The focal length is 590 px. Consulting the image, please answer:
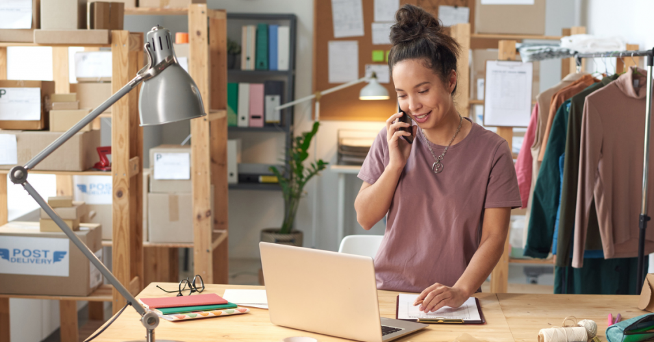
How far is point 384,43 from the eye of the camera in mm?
4727

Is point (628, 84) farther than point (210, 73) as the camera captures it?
No

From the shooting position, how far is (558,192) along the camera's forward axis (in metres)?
2.66

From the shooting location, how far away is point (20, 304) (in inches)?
113

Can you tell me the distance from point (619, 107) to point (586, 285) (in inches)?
32.2

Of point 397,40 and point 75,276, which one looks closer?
point 397,40

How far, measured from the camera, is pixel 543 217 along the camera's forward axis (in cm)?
269

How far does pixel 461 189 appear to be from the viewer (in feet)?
5.09

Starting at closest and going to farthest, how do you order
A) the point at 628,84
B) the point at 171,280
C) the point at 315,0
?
the point at 628,84, the point at 171,280, the point at 315,0

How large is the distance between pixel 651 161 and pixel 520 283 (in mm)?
1860

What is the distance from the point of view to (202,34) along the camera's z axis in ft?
9.09

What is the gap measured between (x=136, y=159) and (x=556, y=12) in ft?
11.4

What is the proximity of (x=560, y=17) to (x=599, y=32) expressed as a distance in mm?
740

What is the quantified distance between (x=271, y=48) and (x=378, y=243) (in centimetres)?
291

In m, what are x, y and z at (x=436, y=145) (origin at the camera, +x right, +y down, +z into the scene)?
(0.30, -0.07, 1.61)

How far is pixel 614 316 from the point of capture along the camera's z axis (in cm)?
146

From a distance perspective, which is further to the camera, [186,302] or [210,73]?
[210,73]

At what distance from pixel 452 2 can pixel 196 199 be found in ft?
9.03

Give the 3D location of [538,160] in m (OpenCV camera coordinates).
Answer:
(1.01, -0.05, 2.82)

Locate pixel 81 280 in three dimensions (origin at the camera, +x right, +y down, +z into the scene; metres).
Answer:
(-1.06, 0.48, 2.55)

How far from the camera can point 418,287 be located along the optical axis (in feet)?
5.21

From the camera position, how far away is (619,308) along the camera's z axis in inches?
59.8

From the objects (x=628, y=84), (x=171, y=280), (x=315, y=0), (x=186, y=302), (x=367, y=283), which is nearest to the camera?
(x=367, y=283)
